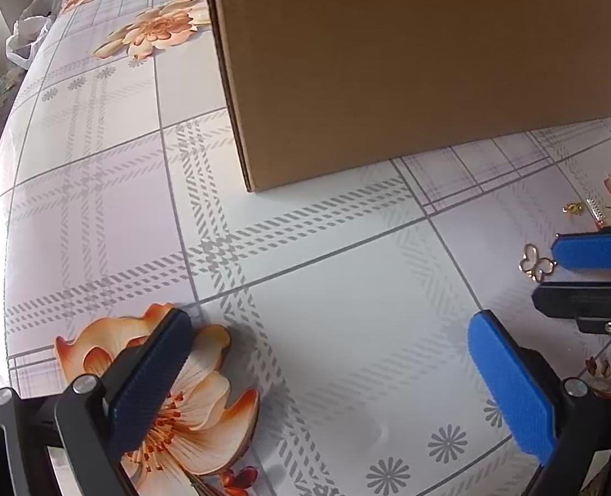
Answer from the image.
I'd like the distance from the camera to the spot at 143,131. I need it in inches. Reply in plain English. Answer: Roughly 6.3 inches.
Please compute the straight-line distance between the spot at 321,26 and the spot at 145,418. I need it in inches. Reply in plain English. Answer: approx 4.6 inches
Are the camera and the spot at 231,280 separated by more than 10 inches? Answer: no
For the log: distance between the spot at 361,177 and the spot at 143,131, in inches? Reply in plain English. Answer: Around 4.6 inches.
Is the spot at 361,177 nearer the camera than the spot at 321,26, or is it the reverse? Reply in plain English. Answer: I'd say the spot at 321,26.
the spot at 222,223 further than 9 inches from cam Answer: no
